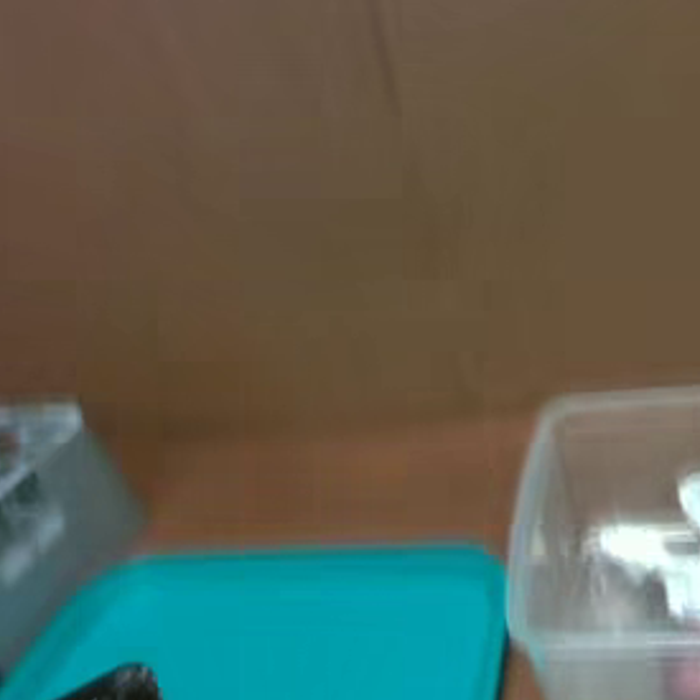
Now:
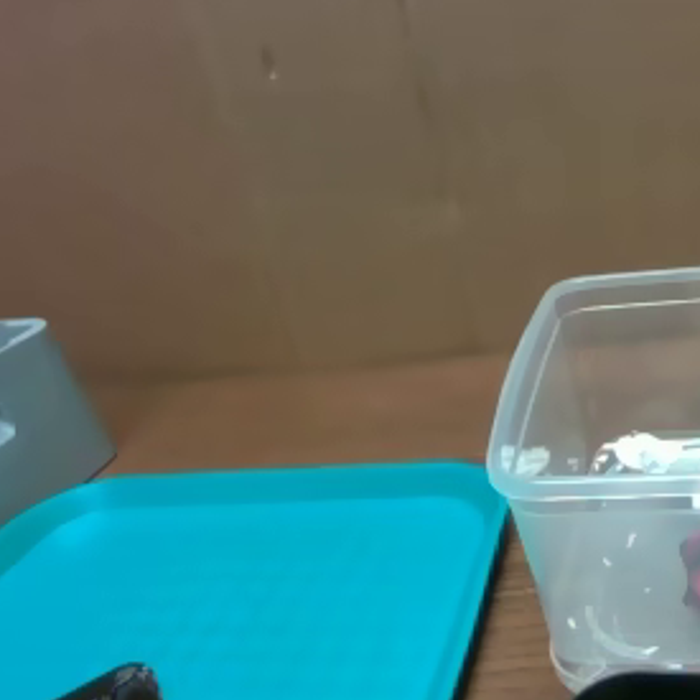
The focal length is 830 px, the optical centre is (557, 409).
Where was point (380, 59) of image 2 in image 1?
[378, 169]
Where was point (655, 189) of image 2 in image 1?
[629, 278]
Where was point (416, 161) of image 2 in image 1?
[412, 255]
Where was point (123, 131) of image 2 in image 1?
[137, 228]
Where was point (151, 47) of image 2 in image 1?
[163, 156]
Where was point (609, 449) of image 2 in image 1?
[595, 540]
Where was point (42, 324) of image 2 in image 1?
[77, 415]
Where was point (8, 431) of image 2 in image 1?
[59, 523]
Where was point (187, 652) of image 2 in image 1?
out of view
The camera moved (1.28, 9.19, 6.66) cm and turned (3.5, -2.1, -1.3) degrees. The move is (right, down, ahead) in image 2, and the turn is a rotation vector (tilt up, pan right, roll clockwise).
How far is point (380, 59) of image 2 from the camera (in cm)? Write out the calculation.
In image 1: (378, 169)
Lens distortion: small
Without the rotation = (378, 169) rotated by (-3.5, 2.1, 1.3) degrees = (417, 221)
Disparity in y = 221 − 59 = 162 px
Pixels from centre = 221 − 409 = -188 px
Depth = (focal length × move down − pixels from centre × move ahead) / disparity = (830 × 9.19 − (-188) × 6.66) / 162 = (7627.7 − (-1252.08)) / 162 = 8879.78 / 162 = 54.8 cm
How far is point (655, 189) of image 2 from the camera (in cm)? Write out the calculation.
In image 1: (629, 278)
Lens distortion: small
Without the rotation = (629, 278) rotated by (-3.5, 2.1, 1.3) degrees = (661, 331)
Disparity in y = 331 − 189 = 142 px
Pixels from centre = 331 − 409 = -78 px
Depth = (focal length × move down − pixels from centre × move ahead) / disparity = (830 × 9.19 − (-78) × 6.66) / 142 = (7627.7 − (-519.48)) / 142 = 8147.18 / 142 = 57.4 cm
